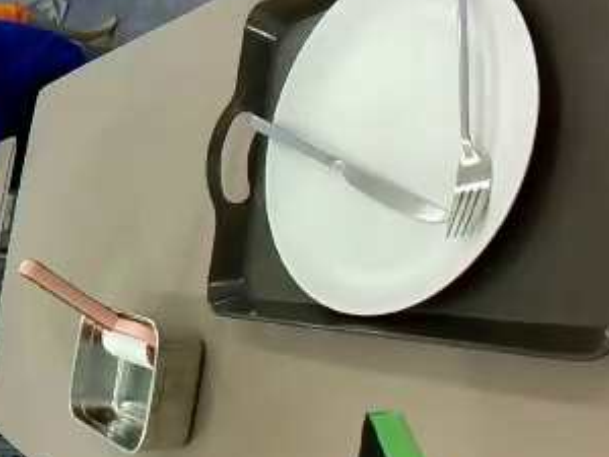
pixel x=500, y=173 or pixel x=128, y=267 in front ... pixel x=500, y=173
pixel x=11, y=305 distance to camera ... 1138 mm
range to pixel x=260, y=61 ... 667 mm
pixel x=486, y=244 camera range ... 426 mm
